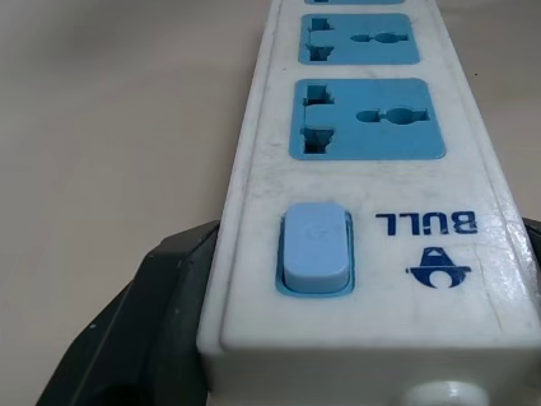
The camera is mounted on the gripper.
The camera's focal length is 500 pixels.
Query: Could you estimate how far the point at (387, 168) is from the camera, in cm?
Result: About 9.7 centimeters.
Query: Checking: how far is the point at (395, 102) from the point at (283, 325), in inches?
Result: Roughly 2.5 inches in a straight line.
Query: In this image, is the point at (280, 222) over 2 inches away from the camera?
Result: Yes
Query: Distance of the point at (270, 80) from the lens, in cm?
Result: Roughly 13.2 centimeters from the viewpoint.
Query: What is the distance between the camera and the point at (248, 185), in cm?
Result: 9.9 centimeters from the camera.
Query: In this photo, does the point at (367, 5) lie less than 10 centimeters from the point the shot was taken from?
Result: No
